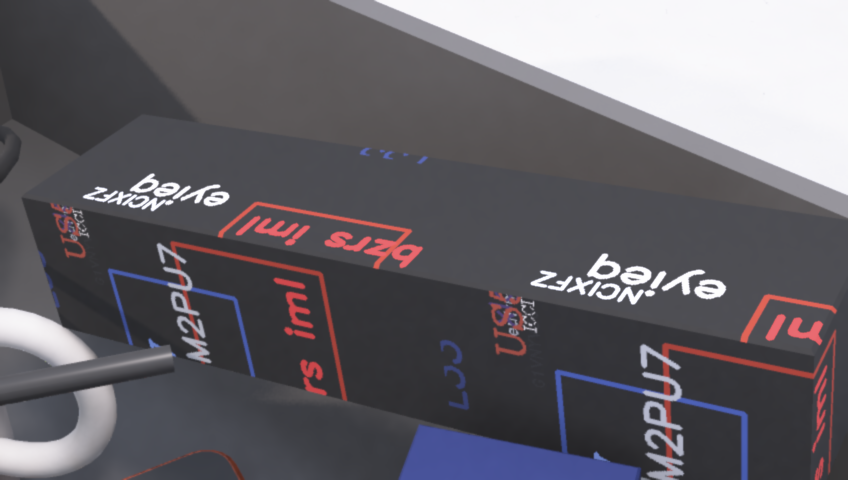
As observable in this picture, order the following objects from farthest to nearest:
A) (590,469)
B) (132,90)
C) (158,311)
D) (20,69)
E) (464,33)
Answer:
(464,33)
(20,69)
(132,90)
(158,311)
(590,469)

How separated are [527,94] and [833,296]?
12.8 centimetres

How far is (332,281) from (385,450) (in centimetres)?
13.7

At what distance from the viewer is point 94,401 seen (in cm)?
34.8

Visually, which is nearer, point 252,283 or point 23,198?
point 252,283

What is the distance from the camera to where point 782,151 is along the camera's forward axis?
528 millimetres

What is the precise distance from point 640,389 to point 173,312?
0.118 m

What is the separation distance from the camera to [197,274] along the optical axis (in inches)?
11.94

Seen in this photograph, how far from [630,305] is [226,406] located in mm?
201

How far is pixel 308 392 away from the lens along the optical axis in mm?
424

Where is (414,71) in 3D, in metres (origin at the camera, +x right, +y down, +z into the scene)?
(-0.003, -0.047, 0.374)

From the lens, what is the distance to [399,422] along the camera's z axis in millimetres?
415

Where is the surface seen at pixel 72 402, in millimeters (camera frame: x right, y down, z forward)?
(-111, 51, 419)

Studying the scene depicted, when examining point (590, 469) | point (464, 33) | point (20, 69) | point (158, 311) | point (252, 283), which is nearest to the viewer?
point (590, 469)

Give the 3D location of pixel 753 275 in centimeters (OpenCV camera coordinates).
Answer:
(6.3, 0.7, 25.3)

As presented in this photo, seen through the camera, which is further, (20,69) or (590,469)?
(20,69)

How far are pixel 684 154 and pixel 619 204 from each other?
56 mm

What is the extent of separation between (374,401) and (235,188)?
0.060 meters

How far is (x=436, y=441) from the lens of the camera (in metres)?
0.265

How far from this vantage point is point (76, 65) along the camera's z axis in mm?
480

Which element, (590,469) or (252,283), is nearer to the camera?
(590,469)

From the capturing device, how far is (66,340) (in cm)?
33.9

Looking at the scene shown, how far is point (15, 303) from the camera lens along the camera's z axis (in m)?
0.452
